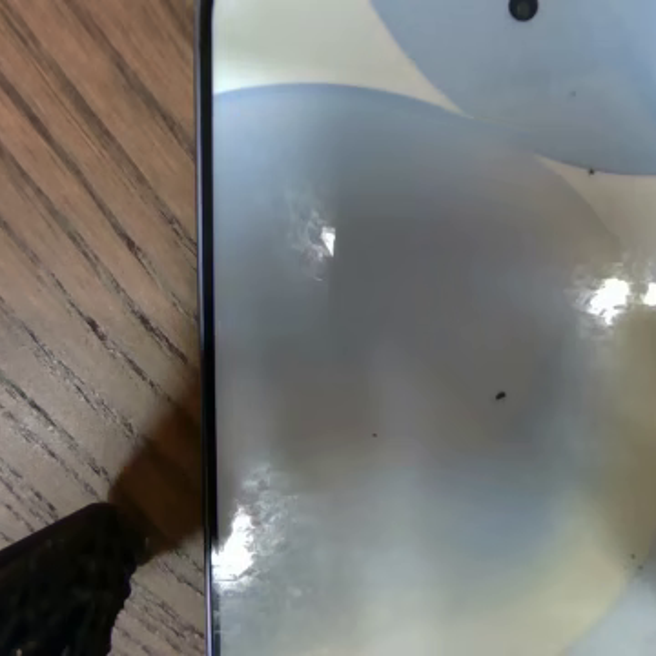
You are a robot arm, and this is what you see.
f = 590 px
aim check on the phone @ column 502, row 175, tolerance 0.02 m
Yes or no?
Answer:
no
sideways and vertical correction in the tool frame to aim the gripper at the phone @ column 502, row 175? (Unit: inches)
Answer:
right by 0.5 in, up by 2.2 in
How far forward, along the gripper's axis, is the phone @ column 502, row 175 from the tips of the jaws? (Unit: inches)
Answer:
0.4 in
